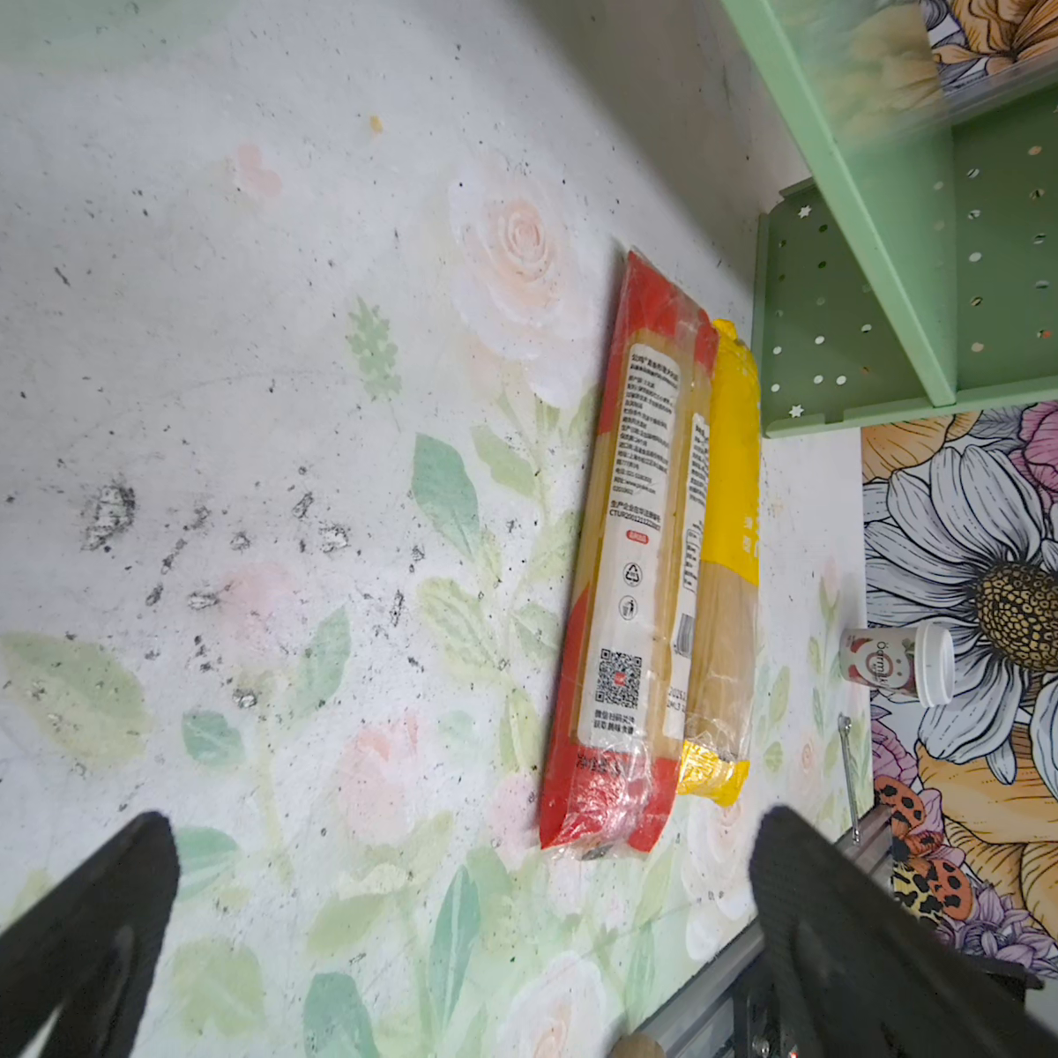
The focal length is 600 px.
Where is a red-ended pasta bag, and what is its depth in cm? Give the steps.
Pixel: (615, 740)
Opposite edges: (600, 845), (682, 293)
Size in the image = sqrt((682 - 600)^2 + (845 - 293)^2) = 558 px
Physical size ≈ 27.2 cm
Depth = focal length * physical size / size in the image = 600 * 27.2 / 558 = 29.2 cm
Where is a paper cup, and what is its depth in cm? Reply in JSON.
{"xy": [897, 659], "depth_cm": 54.4}
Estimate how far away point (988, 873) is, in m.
0.623
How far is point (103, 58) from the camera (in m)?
0.169
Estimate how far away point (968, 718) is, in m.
0.638
